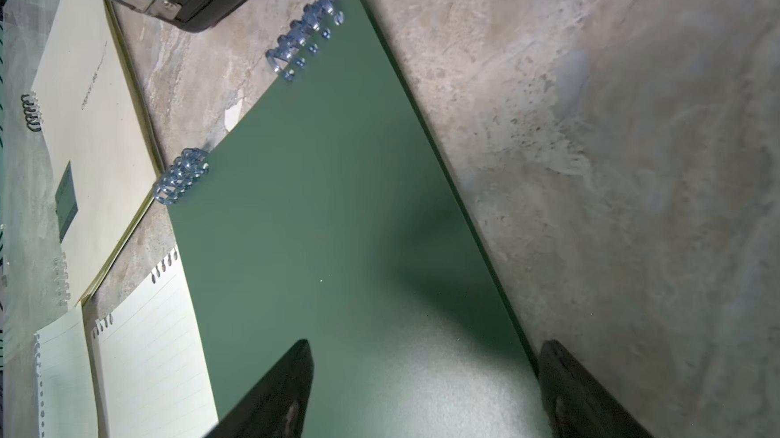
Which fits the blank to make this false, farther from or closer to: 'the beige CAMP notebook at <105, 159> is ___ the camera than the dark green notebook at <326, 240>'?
closer to
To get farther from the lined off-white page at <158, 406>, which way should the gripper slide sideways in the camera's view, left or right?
right
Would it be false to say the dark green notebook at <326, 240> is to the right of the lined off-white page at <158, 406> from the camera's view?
no
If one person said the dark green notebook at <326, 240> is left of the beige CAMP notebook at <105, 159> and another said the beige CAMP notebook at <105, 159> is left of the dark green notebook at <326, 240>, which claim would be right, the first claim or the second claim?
the second claim
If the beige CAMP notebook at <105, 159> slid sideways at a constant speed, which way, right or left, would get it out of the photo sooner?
left
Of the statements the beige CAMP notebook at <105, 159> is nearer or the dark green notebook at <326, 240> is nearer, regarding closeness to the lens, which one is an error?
the beige CAMP notebook is nearer
